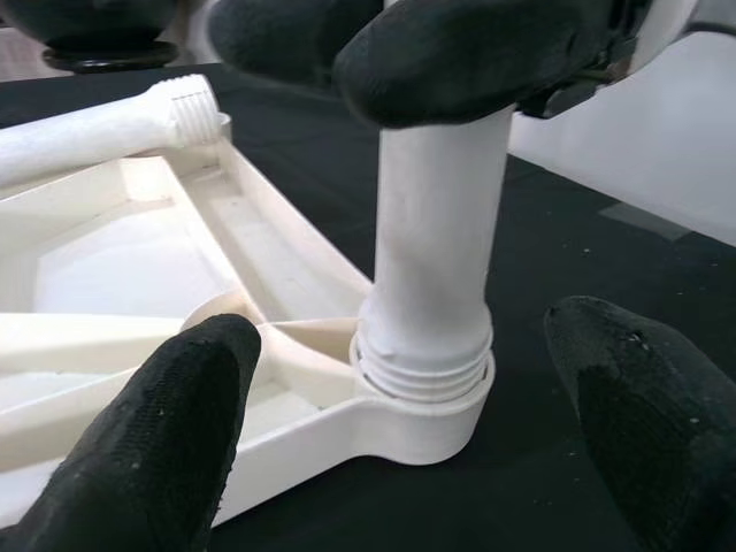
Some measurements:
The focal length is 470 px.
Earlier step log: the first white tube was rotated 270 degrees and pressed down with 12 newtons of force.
Operator: How far is the socket at (x=426, y=420) located from the surface at (x=93, y=58)? [inches] Roughly is fine. Digits only.
Robot: 41
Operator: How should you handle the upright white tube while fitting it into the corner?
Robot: Keep it vertical and grip gently
Operator: Is the surface at (x=358, y=392) nearer to the point the photo was taken from than the surface at (x=718, y=392)? (yes/no)
Robot: no
Operator: Measure how much further back the surface at (x=270, y=250) is relative to the socket at (x=426, y=420). [inches] Roughly is fine. Digits only.
Robot: 6
Operator: Find the distance between the surface at (x=303, y=392) and the camera. [inches] Roughly is fine. Digits only.
Robot: 8
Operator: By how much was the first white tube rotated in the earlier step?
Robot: 270 degrees
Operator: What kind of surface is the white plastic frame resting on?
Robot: A flat black surface
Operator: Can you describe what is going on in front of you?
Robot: A white plastic frame with raised ribs lies on a dark surface, and a white tube stands upright in the round opening at its near corner. Another white tube with a ridged end lies across the frame on the left. Dark gripper fingers reach in from the edges of the view.
